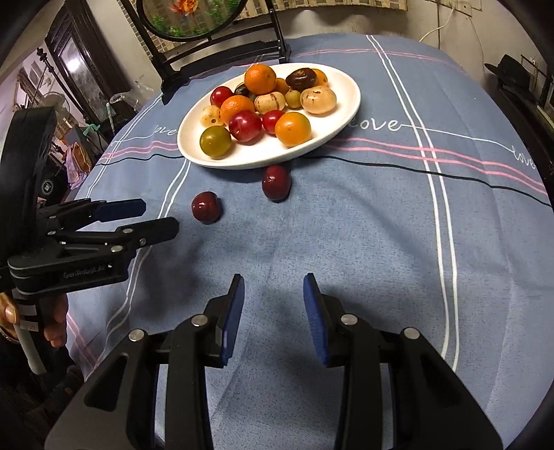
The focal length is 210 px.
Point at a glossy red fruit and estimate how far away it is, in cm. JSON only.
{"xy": [277, 181], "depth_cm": 18.6}
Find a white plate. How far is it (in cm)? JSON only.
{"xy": [260, 150], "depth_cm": 23.4}
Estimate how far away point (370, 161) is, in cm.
19.1
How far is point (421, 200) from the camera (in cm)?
15.6
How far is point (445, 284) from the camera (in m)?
0.120
